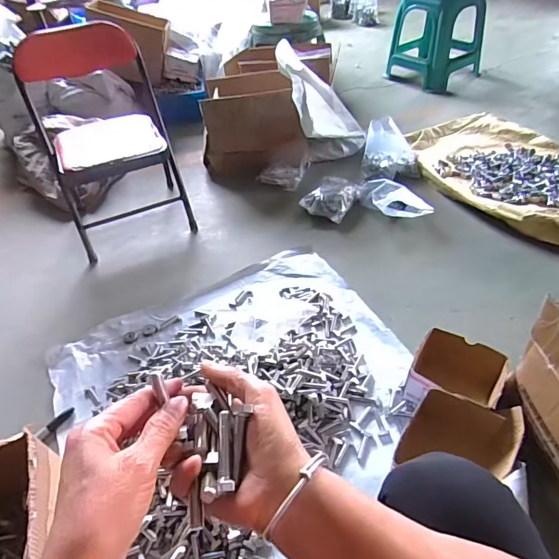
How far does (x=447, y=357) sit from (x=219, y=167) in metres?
1.044

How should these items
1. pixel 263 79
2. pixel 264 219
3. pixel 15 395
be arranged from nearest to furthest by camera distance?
pixel 15 395
pixel 264 219
pixel 263 79

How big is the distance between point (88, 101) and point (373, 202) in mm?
1236

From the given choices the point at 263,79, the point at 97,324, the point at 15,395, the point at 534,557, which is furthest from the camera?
the point at 263,79

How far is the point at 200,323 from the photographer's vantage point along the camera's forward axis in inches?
39.52

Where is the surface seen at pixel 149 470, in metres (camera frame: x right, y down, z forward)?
(-0.078, 0.115, 0.252)

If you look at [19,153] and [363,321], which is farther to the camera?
[19,153]

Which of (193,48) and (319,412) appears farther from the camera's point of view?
(193,48)

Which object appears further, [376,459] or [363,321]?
[363,321]

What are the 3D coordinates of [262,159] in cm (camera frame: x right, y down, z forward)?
(-5.9, -41.3, 144.7)

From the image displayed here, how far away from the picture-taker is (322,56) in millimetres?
1611

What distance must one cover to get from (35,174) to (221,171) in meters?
0.648

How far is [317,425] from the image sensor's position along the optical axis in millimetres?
770

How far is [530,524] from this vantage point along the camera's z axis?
0.969 feet

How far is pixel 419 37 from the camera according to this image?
2.071m

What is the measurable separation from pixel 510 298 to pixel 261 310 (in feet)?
1.879

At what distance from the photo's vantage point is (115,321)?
1039 millimetres

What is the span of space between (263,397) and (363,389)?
0.571 metres

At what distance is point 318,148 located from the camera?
153.3 centimetres

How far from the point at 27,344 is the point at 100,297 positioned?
20.0 cm

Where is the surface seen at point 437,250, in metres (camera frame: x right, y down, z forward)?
(0.429, -0.079, 1.141)

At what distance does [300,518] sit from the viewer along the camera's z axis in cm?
25.3

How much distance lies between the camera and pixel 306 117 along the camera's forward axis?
4.332 feet
